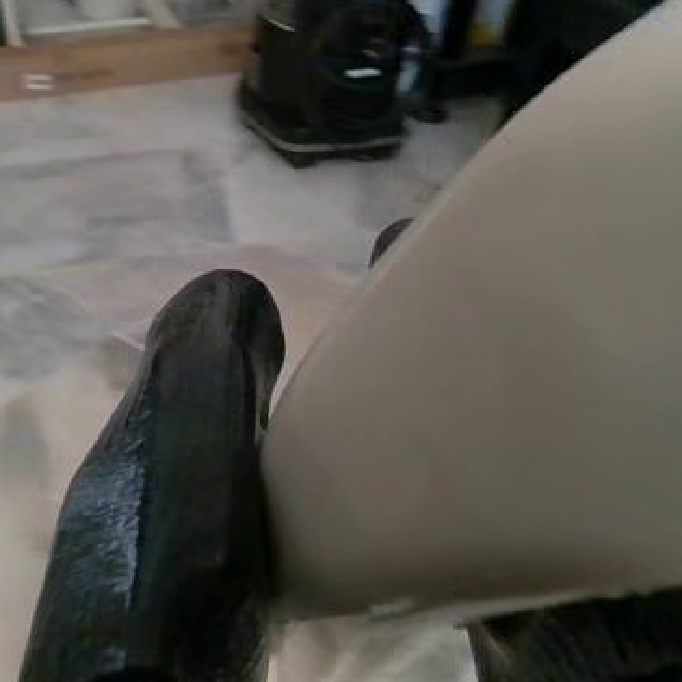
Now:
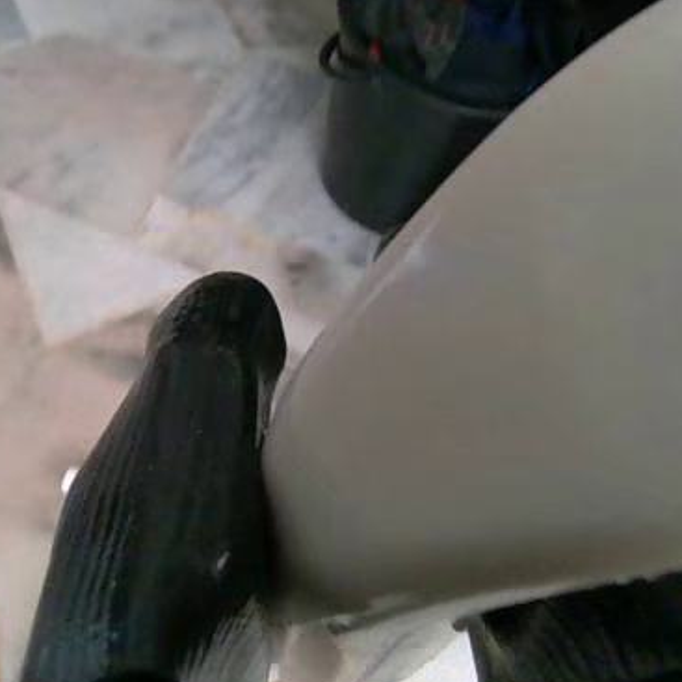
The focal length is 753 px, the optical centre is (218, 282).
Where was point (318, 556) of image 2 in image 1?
on the gripper
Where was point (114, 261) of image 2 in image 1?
hidden
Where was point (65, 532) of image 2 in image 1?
on the gripper
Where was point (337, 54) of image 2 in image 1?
hidden
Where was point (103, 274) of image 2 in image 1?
hidden
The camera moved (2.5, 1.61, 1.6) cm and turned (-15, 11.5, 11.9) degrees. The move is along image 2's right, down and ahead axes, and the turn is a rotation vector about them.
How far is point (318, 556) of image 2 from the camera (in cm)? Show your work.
In image 1: it moves with the camera, so can't triangulate
Estimated depth ≈ 6.4 cm
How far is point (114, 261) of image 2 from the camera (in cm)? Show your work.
In image 1: hidden, so can't triangulate
Estimated depth ≈ 92.1 cm
